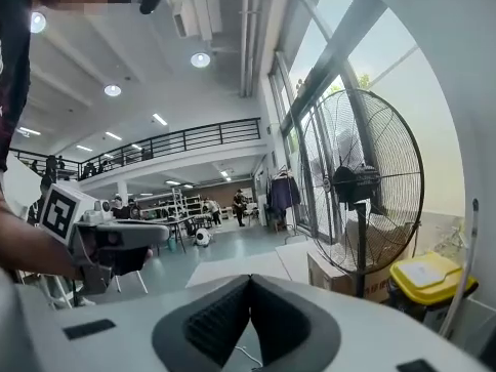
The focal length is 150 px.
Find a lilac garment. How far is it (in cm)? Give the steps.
Location: (284, 186)
Edge pixels: (285, 177), (285, 208)
Apparent size = 208 − 177 = 31 px
Real size ≈ 66.3 cm
Distance from the camera = focal length × real size / apparent size = 150 × 66.3 / 31 = 320.8 cm
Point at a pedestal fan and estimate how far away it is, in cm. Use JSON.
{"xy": [366, 169], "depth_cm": 58.4}
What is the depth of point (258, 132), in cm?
499.8
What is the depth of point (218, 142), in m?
4.90
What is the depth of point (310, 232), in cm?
313.2
